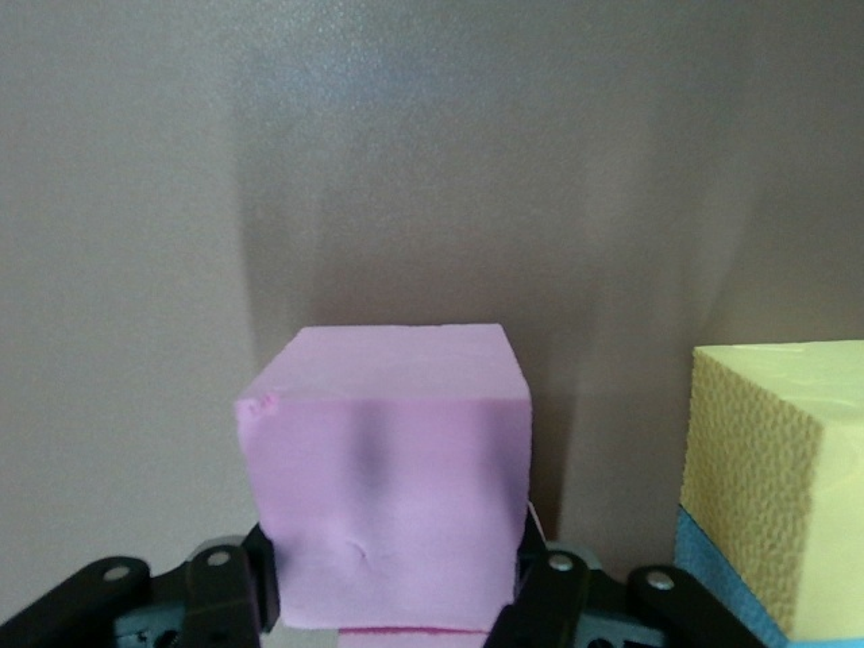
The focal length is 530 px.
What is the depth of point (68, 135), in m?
0.149
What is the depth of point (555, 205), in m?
0.157
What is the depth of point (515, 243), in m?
0.160
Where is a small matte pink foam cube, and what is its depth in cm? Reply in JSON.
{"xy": [385, 435], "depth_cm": 10.9}
